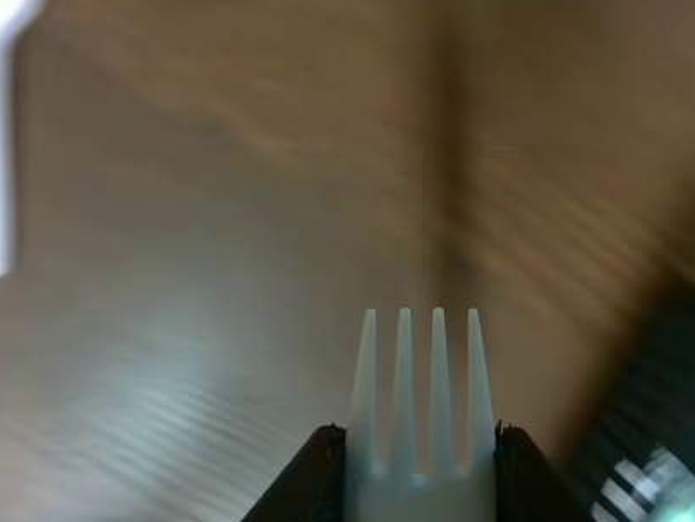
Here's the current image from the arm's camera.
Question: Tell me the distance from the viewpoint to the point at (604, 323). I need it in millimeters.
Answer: 295 mm.

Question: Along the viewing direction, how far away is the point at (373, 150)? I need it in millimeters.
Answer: 279 mm.

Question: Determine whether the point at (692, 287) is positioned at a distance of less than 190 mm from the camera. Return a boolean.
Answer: False

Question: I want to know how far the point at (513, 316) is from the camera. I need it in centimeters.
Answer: 29.2 cm.

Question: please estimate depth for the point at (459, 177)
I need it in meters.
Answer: 0.283 m.

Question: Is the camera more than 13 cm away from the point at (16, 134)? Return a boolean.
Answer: True

